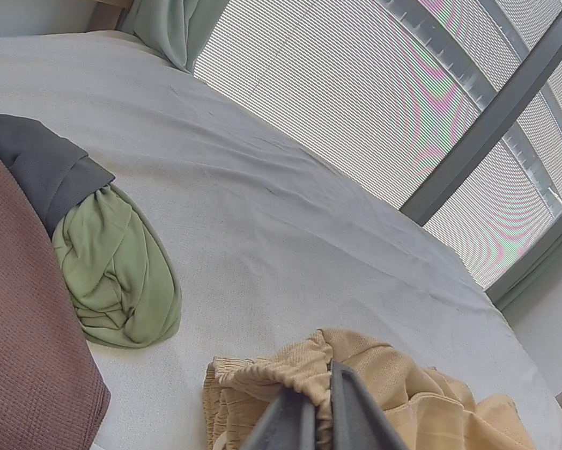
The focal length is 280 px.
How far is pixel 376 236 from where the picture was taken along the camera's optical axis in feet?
2.464

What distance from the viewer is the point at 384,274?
1.857 ft

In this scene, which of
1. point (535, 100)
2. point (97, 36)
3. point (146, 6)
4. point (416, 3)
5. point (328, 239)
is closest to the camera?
point (328, 239)

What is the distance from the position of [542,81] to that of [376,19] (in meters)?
0.936

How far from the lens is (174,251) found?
292mm

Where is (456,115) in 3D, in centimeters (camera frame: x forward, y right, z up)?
(119.2, 88.5, 57.0)

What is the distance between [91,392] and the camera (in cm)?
14.2

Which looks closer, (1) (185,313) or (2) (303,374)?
(2) (303,374)

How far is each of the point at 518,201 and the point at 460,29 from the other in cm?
107.4

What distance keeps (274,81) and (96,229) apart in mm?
1057

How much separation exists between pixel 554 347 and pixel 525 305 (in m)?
0.362

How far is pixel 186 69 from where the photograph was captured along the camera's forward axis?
0.950 metres

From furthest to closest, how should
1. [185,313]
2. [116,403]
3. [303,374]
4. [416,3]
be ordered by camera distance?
[416,3]
[185,313]
[116,403]
[303,374]

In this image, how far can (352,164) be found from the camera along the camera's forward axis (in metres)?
1.315

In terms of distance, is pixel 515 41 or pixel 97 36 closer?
pixel 97 36

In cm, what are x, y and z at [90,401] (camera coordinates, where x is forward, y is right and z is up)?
(13.7, -12.0, -10.7)

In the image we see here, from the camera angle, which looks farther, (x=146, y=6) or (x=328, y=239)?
(x=146, y=6)

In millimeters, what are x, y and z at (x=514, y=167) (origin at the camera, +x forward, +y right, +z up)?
(1217, 1304, 329)

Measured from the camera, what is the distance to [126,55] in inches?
25.68

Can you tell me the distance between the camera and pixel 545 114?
41.33 inches

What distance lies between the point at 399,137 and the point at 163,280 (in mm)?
1322

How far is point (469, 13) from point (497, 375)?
146.0cm

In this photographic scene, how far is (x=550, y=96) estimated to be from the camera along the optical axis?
3.273 ft
